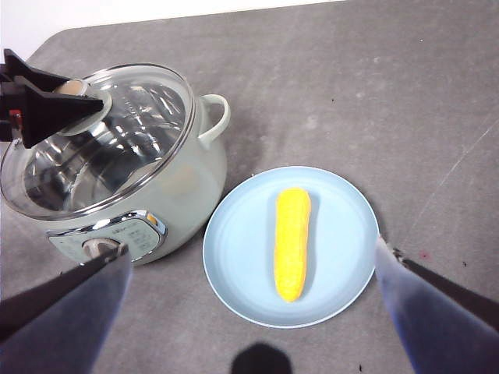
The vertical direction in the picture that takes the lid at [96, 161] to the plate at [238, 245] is down.
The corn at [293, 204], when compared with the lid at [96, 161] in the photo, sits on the right.
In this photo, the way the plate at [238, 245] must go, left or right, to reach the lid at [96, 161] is left.
